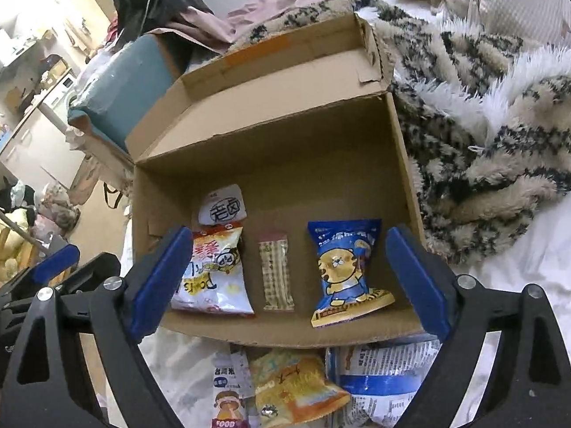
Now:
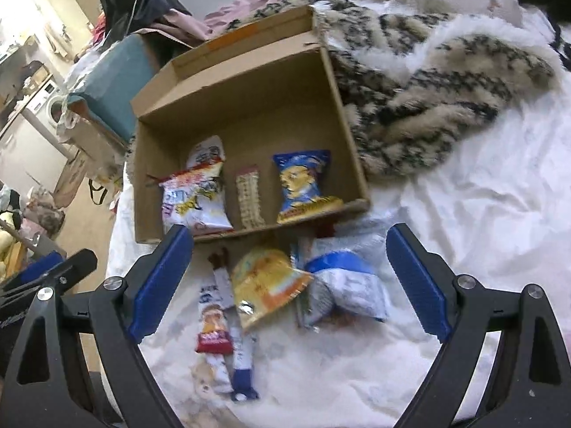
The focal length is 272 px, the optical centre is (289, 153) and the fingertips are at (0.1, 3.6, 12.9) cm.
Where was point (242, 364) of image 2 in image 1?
out of view
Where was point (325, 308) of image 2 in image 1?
[360, 424]
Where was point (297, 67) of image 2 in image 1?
[350, 114]
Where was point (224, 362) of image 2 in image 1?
out of view
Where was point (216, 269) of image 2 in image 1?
[233, 353]
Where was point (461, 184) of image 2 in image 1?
[529, 274]
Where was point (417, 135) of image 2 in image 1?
[494, 216]
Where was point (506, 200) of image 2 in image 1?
out of view
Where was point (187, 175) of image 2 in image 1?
[198, 242]
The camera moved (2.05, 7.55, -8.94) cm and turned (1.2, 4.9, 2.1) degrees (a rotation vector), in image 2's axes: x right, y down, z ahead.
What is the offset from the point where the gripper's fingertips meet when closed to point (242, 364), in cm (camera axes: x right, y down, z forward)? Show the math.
Match in image 1: out of view, so can't triangulate
Estimated depth ≈ 21.6 cm
Right of the camera ≈ -4.9 cm
Down from the camera ≈ 21.9 cm
From the fingertips = (right, down, depth) − fingertips = (-4.9, 21.9, 21.6) − (0.1, 3.6, 12.9) = (-5.0, 18.3, 8.7) cm
Between the fingers? no
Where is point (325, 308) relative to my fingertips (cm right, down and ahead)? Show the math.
Match in image 1: (360, 424)
Lens distortion: too large to triangulate
Estimated depth ≈ 21.7 cm
Right of the camera ≈ 3.3 cm
Down from the camera ≈ 14.0 cm
From the fingertips = (right, down, depth) − fingertips = (3.3, 14.0, 21.7) − (0.1, 3.6, 12.9) = (3.2, 10.4, 8.8) cm
Between the fingers? no
